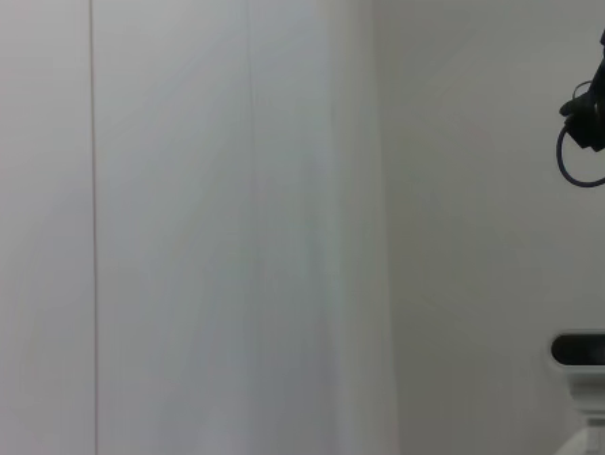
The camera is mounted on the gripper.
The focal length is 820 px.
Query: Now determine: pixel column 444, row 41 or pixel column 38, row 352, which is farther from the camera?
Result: Pixel column 444, row 41.
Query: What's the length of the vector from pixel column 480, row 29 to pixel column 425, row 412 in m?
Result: 0.88 m.
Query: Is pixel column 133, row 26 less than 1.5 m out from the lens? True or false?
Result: True.
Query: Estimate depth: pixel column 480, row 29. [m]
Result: 1.92 m.
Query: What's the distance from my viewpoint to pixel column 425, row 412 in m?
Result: 1.82 m.
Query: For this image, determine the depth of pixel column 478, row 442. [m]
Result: 1.77 m.
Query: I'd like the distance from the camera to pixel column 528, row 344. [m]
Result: 1.78 m.
